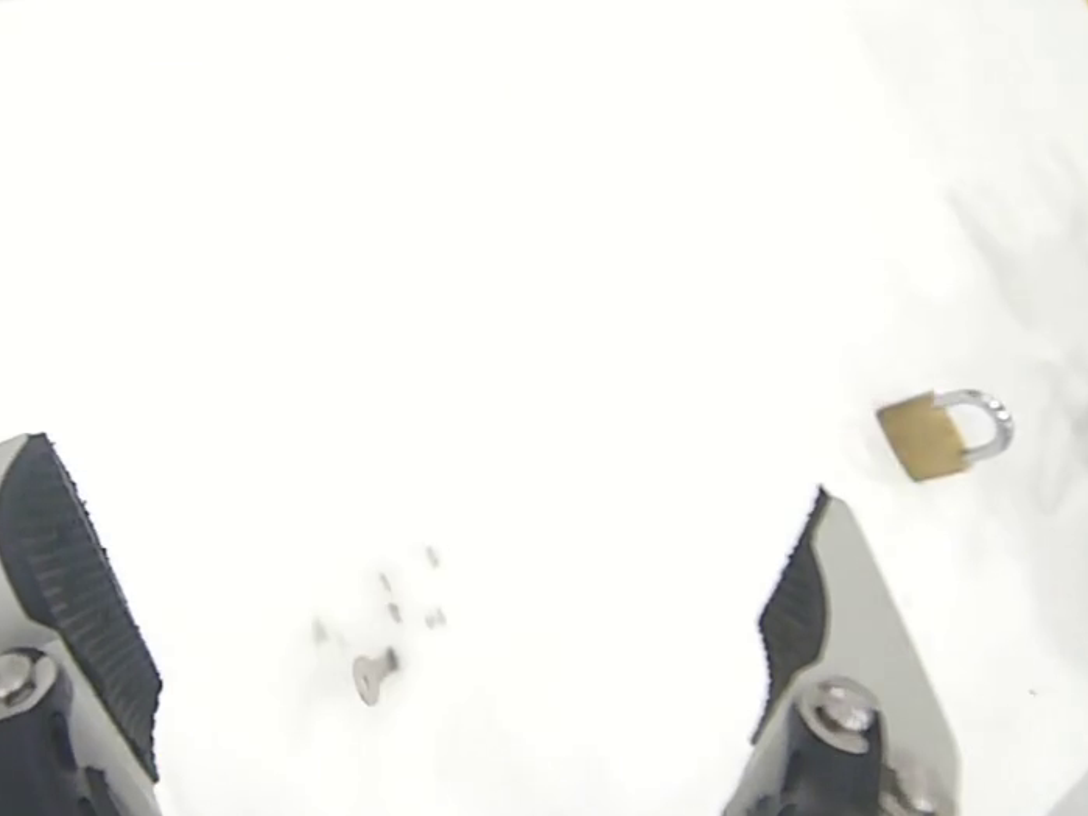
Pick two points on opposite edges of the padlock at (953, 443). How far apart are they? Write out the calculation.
Physical size ≈ 4.3 cm
Edge pixels: (936, 392), (963, 472)
Apparent size = √((963 − 936)² + (472 − 392)²) = 84 px
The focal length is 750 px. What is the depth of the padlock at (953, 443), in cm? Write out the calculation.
Depth = focal length × physical size ÷ apparent size = 750 × 4.3 ÷ 84 = 38.4 cm
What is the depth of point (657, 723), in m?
0.333
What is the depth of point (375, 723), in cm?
30.2
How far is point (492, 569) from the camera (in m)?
0.328
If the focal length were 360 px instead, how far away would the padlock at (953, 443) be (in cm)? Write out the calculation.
Depth = focal length × physical size ÷ apparent size = 360 × 4.3 ÷ 84 = 18.4 cm
